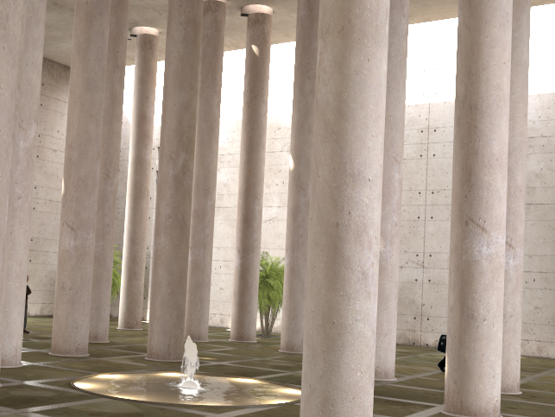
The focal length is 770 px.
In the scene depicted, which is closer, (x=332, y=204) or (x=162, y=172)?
(x=332, y=204)

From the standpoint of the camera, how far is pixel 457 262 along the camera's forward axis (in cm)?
1168

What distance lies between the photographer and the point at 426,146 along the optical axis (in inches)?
1044

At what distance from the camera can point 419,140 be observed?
87.4 ft

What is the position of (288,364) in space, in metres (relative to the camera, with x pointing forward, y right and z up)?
(17.30, 0.25, -3.54)

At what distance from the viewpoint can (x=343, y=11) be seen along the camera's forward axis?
8.62 m

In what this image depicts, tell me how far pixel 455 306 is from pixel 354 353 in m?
3.84

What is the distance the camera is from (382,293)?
15563 millimetres

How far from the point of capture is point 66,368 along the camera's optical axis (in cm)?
1404

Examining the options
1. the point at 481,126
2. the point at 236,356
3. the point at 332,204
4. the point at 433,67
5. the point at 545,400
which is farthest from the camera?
the point at 433,67

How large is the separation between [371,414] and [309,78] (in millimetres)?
14039

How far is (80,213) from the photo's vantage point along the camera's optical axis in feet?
54.0

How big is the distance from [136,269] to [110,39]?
849 centimetres

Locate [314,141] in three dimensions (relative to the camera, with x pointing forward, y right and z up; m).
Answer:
(8.75, 0.41, 0.76)

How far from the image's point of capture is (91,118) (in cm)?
1671

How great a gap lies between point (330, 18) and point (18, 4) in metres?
3.46

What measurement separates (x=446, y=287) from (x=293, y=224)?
24.0 ft

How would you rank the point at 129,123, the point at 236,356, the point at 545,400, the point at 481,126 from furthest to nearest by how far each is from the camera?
1. the point at 129,123
2. the point at 236,356
3. the point at 545,400
4. the point at 481,126

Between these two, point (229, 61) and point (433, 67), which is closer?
point (433, 67)

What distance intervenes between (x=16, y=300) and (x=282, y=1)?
13.8 meters

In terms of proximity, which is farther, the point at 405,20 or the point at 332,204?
the point at 405,20

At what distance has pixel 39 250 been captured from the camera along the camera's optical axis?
30318 millimetres

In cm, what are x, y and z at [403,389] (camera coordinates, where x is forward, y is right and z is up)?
(1412, 229, -331)
